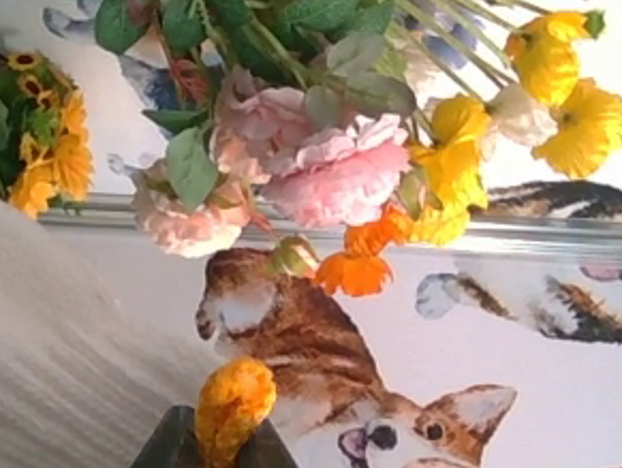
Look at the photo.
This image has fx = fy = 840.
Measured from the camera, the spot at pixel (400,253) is 934 mm away.
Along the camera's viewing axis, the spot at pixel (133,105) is 788 mm out.
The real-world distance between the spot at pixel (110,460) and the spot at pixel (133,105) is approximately 678 mm.
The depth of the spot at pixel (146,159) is 852 mm.
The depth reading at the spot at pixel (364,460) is 808 mm.
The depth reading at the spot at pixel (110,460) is 142 mm.
